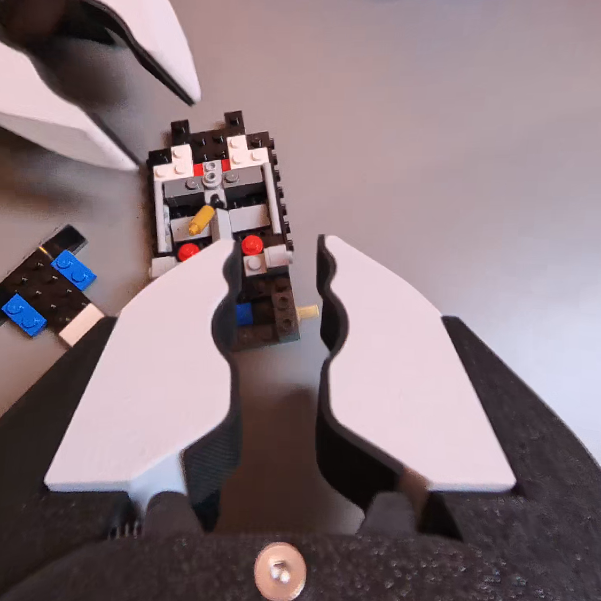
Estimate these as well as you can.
How far back from the lens is the spot at pixel 52,210 in cm? Tell me briefly.
Answer:
Maybe 18.1 centimetres.
How far back from the lens is the spot at pixel 124,580 in cm? Tell me briefly.
Answer:
Maybe 5.0 centimetres.
How far back from the lens is the spot at pixel 215,431 in cm? Tell me briefly.
Answer:
Maybe 7.1 centimetres.
How far back from the lens is the spot at pixel 450,14 in cm? Tell me briefly.
Answer:
Maybe 20.6 centimetres.
How far back from the lens is the spot at pixel 515,274 in cm? Tell me briefly.
Answer:
Maybe 17.1 centimetres.
